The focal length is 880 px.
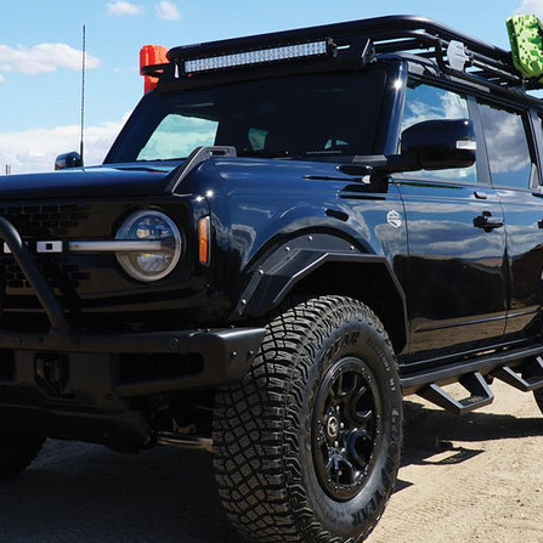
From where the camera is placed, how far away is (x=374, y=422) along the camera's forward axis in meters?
3.68

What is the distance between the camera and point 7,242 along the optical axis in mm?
3025

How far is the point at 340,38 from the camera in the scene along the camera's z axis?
15.6ft

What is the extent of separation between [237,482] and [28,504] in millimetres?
1410

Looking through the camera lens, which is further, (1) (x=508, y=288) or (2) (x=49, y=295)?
(1) (x=508, y=288)

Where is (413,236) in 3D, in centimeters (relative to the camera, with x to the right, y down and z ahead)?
(66, -16, 413)

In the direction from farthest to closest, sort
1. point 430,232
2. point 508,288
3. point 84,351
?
point 508,288 > point 430,232 > point 84,351

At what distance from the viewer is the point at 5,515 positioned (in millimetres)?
3867

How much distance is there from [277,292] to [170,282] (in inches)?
16.3

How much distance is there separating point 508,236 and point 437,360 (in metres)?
0.98

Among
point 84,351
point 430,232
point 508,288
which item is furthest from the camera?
point 508,288

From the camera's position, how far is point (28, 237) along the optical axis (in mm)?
3154

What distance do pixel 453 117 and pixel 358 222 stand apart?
152 centimetres

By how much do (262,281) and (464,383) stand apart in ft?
6.86

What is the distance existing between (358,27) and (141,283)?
2.30 m

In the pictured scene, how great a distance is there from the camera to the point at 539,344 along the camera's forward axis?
18.9 feet

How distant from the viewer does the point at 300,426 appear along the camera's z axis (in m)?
3.16

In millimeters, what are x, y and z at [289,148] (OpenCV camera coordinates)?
(89, -604, 4337)

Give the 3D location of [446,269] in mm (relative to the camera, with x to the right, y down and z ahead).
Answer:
(864, -12, 4403)

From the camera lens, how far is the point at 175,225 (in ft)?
9.82

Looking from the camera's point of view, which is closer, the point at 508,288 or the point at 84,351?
the point at 84,351

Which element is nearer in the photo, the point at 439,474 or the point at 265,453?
the point at 265,453

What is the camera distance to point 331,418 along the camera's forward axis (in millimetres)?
3434
